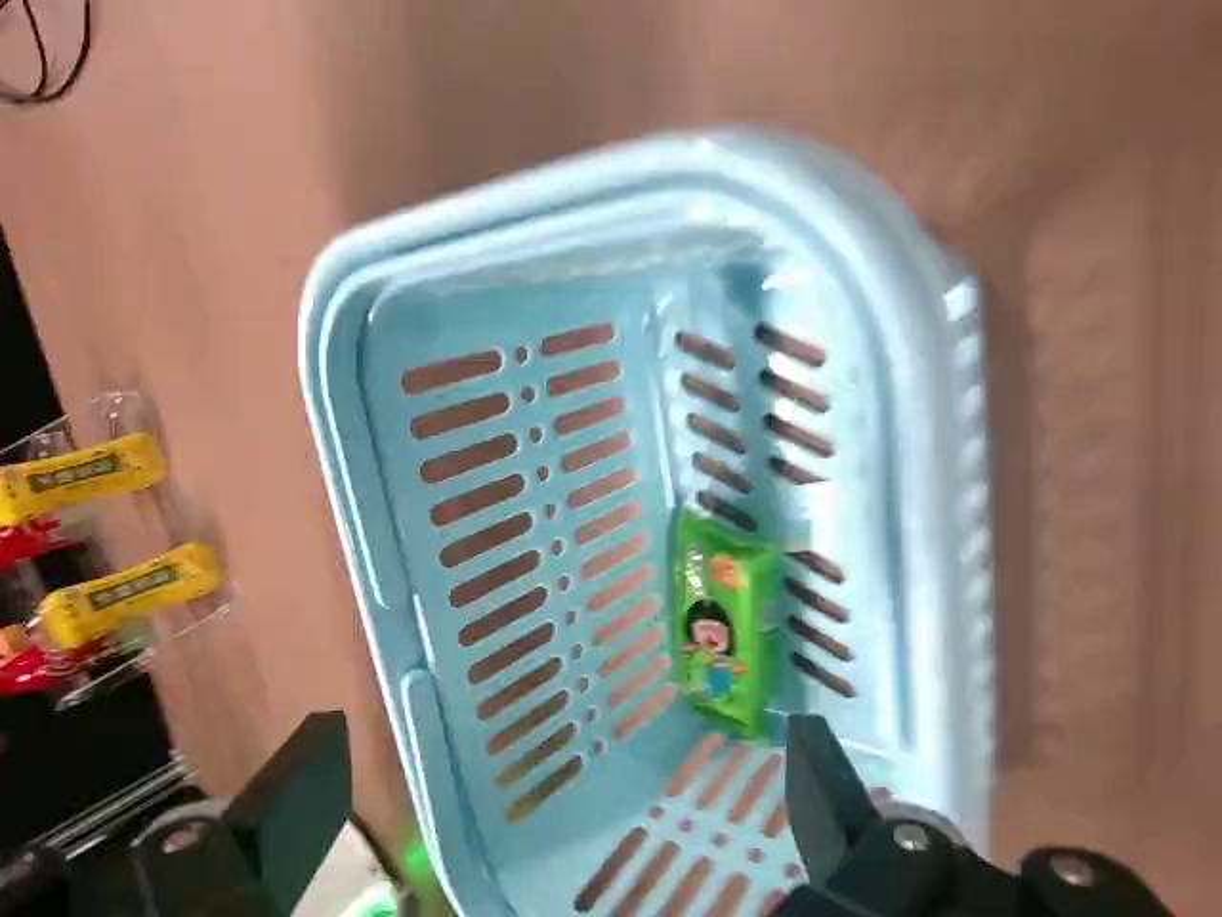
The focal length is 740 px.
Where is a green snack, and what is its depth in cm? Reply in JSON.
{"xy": [728, 572], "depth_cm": 37.1}
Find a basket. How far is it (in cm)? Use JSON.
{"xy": [558, 354], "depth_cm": 35.2}
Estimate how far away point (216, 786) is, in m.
1.24
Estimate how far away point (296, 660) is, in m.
0.85
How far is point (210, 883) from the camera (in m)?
0.08
